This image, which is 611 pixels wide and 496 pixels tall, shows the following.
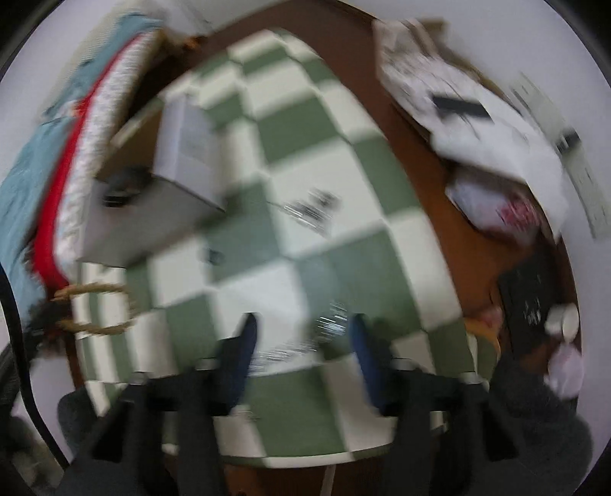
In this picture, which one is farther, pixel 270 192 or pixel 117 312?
pixel 117 312

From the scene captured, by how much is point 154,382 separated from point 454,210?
2.227ft

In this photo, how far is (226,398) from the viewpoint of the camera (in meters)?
0.066

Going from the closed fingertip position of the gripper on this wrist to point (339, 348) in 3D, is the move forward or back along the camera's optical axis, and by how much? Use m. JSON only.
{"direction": "forward", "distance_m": 0.026}

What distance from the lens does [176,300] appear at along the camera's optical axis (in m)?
0.203

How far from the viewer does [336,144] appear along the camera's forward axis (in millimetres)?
181

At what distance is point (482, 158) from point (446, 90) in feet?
0.792

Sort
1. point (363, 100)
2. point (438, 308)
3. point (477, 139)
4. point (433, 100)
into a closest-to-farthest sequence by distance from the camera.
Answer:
point (438, 308)
point (477, 139)
point (433, 100)
point (363, 100)

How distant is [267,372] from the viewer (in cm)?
16.7

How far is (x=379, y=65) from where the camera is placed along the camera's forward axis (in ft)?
1.469

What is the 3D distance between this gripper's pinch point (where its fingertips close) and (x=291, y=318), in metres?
0.041

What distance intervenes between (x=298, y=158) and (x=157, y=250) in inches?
6.96

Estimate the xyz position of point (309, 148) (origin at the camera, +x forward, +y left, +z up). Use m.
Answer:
(0.187, -0.005, 0.095)

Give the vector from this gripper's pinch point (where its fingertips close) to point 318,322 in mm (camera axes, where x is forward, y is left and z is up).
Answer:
(34, -9, -9)

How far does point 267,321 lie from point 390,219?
0.387ft

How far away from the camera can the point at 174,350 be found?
196 mm

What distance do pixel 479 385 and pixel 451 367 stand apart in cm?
8.7

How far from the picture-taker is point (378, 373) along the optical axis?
0.077 m

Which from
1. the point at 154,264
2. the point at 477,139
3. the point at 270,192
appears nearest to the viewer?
the point at 270,192

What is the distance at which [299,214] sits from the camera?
0.590ft

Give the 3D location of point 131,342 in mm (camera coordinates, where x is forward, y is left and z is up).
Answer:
(219, 212, -103)

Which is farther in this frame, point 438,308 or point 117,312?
point 117,312

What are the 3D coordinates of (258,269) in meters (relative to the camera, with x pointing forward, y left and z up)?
(0.182, 0.035, -0.008)

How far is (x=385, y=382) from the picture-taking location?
0.238ft

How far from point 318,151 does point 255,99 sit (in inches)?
4.63

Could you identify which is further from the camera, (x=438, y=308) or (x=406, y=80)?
(x=406, y=80)

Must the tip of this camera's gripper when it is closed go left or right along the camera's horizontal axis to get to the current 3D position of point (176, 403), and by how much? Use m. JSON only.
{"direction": "left", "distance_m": 0.047}
